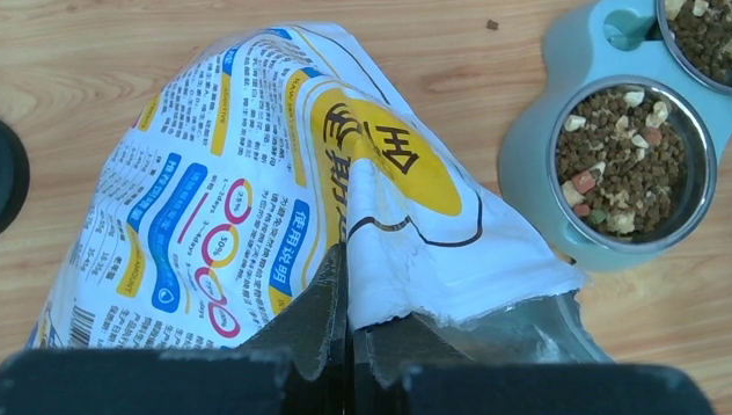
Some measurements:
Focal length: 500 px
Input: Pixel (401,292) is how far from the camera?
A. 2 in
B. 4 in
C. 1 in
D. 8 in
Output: B
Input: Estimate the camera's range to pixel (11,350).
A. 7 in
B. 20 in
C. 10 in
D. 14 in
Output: D
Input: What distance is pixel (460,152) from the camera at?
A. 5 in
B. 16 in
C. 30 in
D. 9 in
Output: B
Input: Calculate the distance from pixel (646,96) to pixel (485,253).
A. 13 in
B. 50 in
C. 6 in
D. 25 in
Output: A
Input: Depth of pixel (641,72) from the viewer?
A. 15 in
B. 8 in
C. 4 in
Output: A
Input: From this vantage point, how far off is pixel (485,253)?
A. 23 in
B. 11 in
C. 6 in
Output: C
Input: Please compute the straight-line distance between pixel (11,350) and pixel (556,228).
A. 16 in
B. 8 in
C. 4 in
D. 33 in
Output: A
